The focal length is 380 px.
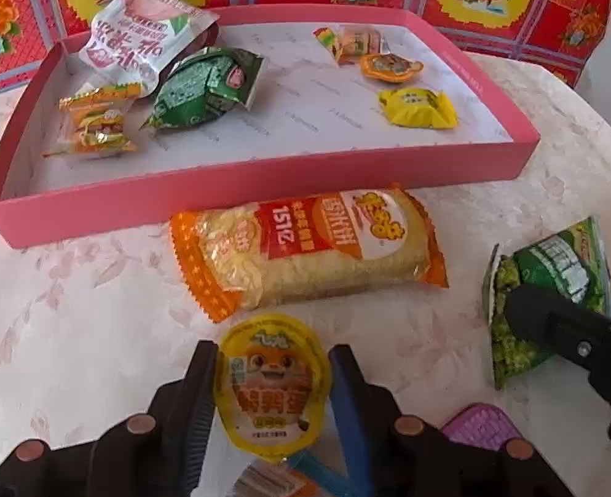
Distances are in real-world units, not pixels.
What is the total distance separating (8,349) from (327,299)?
5.22 inches

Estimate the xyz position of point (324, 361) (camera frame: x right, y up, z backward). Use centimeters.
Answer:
(0.6, -3.5, -11.4)

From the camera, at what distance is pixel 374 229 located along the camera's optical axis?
13.7 cm

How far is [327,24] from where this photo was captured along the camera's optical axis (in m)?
0.259

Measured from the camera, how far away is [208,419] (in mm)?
95

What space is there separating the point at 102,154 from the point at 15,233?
60 mm

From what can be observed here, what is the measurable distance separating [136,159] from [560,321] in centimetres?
19.8

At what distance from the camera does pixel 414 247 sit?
13.6 cm

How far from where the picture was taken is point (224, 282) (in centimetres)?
13.1

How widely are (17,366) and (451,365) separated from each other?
0.557ft

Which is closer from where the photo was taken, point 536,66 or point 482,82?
point 482,82

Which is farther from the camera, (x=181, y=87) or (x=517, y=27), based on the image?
(x=517, y=27)

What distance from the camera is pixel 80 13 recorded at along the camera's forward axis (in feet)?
0.657

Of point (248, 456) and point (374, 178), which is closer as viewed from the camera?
point (248, 456)

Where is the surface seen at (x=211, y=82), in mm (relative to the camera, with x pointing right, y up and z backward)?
(-44, 81, -165)

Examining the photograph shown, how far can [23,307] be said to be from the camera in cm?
12.4

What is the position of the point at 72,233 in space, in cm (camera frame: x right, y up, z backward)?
(-10.1, 0.7, -14.2)

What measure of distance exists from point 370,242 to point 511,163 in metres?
0.113

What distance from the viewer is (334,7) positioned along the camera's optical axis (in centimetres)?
24.9

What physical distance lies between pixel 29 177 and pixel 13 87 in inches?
5.74

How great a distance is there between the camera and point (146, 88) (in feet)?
0.630

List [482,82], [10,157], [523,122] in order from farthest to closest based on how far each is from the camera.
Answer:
[482,82]
[523,122]
[10,157]

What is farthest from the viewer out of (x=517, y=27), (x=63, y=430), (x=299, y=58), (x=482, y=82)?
(x=517, y=27)
